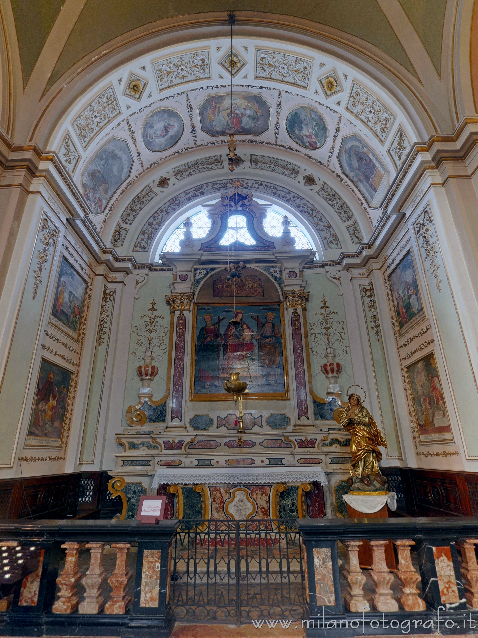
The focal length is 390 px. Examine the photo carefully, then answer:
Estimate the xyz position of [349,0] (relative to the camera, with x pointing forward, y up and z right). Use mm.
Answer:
(7047, 5813, 2018)

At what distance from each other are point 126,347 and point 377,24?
829 centimetres

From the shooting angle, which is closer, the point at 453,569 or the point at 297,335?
the point at 453,569

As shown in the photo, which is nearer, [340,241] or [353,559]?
[353,559]

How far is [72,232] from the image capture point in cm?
777

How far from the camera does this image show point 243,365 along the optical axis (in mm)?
8953

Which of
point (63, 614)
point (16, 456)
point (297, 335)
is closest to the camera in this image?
point (63, 614)

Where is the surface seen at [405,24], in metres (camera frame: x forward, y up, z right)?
(6.87, 5.24, 2.96)

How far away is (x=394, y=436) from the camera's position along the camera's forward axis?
796 cm

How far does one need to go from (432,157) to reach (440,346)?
3.11 m

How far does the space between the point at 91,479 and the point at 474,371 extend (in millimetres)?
7103

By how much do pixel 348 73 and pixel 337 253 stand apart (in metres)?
3.98

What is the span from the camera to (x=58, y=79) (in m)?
6.90

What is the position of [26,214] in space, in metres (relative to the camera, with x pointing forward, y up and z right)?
(6.20, 1.69, -3.43)

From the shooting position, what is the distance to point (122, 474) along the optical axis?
24.2 ft

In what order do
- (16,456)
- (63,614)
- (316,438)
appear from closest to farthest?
(63,614) < (16,456) < (316,438)

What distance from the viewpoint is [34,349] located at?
6145 mm

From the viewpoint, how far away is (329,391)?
8680mm

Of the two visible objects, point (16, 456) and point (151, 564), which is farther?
point (16, 456)

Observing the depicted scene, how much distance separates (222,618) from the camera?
3.71m

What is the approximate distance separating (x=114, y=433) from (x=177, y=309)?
10.5 feet

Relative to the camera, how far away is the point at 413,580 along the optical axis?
352cm

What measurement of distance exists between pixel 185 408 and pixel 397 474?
180 inches
